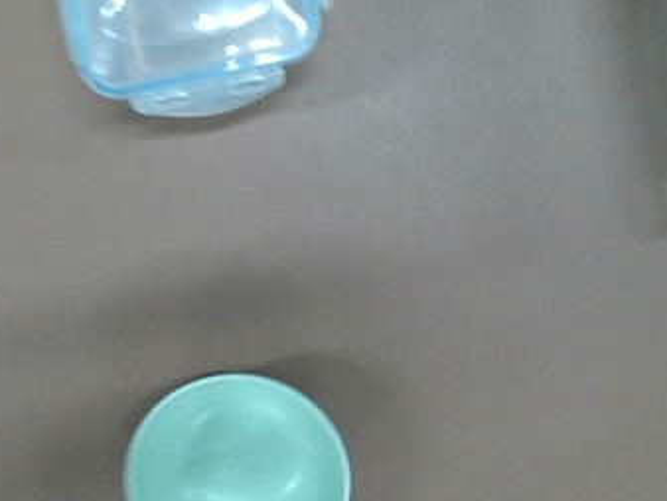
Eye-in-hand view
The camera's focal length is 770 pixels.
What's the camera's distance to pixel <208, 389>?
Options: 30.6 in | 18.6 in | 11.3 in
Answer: 18.6 in
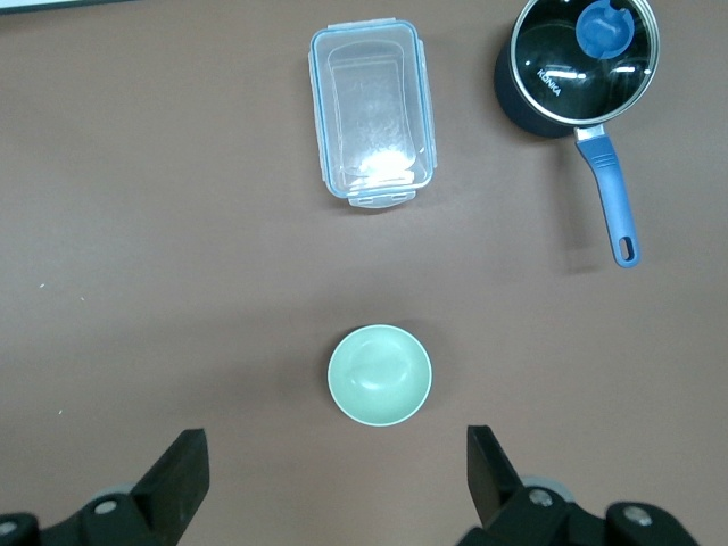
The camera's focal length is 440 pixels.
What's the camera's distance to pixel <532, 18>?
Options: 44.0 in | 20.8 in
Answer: 20.8 in
